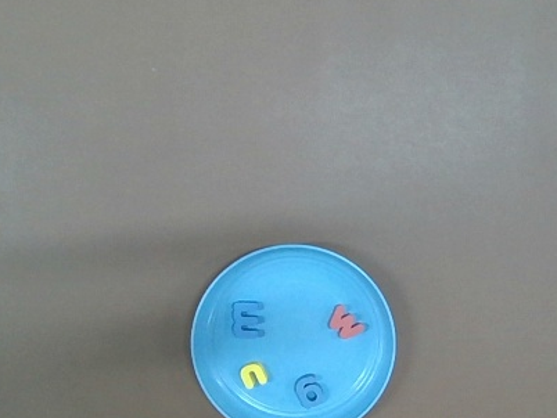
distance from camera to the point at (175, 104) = 52.9 centimetres
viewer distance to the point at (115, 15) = 52.8 centimetres
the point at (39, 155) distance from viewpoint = 54.4 centimetres
